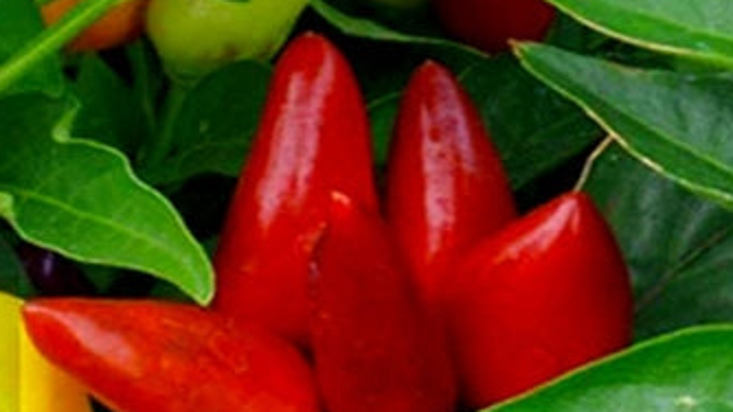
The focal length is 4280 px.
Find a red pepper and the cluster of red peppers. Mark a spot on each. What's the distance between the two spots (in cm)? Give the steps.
Red pepper: at (292, 187), depth ≈ 47.9 cm
Cluster of red peppers: at (350, 292), depth ≈ 45.8 cm
Difference across the image ≈ 1.3 cm
Depth difference = 47.9 − 45.8 = 2.1 cm
Distance = √(difference across the image² + depth difference²) = √(1.3² + 2.1²) = 2.5 cm
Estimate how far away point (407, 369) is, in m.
0.465
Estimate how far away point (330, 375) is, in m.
0.463
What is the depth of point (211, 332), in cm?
45.8
